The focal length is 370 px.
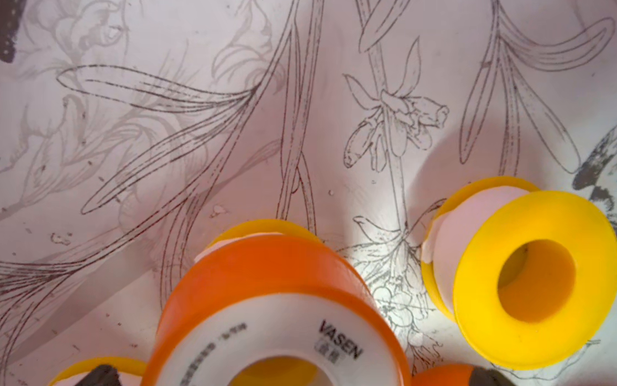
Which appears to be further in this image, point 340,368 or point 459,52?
point 459,52

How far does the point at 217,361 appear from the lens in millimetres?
87

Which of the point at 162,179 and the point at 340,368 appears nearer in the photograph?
the point at 340,368

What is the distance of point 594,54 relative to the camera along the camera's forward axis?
135 mm

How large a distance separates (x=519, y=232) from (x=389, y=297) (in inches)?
2.03

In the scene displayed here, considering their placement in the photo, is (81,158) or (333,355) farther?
(81,158)

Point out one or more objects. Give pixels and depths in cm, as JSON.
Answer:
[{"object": "orange spool", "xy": [275, 312], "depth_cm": 8.6}]

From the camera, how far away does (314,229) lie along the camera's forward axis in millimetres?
136

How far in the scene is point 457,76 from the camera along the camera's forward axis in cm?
13.0

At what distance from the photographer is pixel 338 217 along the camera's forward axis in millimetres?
137

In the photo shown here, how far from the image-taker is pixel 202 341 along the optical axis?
0.085 m

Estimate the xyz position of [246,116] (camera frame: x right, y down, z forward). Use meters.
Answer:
(-0.021, -0.024, 0.124)

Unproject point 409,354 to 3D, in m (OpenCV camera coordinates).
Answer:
(0.041, 0.061, 0.155)

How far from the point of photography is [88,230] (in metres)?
0.126

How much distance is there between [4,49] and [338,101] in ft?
0.345

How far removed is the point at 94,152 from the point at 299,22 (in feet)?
0.256

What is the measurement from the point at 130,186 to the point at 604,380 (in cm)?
21.0

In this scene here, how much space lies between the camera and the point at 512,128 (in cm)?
13.8
